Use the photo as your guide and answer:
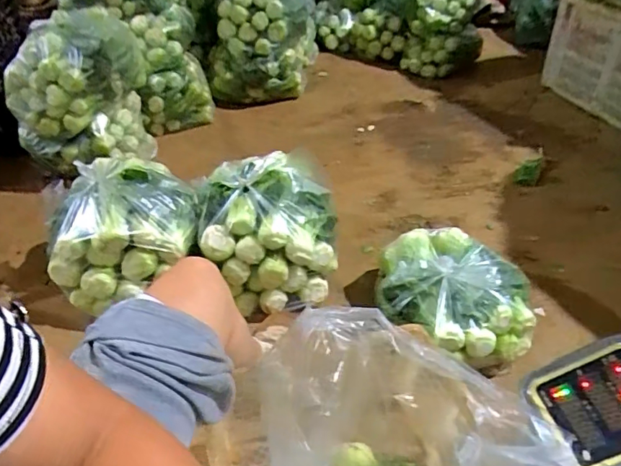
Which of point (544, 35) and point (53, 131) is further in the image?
point (544, 35)

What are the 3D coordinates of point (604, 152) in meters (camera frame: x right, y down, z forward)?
(0.846, -0.232, 1.533)

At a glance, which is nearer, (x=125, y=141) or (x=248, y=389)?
(x=248, y=389)

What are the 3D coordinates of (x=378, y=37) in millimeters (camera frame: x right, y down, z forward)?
(284, -831, 2173)

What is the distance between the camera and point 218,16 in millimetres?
1710

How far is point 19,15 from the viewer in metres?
1.600

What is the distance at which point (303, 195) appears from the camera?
1.070 meters

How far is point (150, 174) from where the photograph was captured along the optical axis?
101.7 cm

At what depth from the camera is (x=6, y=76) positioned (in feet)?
4.318

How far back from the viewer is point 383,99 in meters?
1.999

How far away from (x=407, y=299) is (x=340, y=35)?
1.583m

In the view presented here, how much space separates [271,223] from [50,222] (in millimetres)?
499

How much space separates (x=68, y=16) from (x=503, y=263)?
48.97 inches

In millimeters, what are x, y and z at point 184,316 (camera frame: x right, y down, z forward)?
(-138, 91, 541)

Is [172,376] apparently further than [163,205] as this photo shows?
No

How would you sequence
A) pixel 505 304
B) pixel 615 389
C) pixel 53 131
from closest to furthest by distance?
pixel 615 389 < pixel 505 304 < pixel 53 131

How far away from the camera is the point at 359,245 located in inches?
49.31

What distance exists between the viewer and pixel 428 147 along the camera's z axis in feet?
5.569

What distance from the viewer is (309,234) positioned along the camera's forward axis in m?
1.047

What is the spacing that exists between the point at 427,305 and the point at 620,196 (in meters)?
0.770

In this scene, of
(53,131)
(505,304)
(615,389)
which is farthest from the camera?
(53,131)

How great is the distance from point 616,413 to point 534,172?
3.755ft

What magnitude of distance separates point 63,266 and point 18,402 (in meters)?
0.841
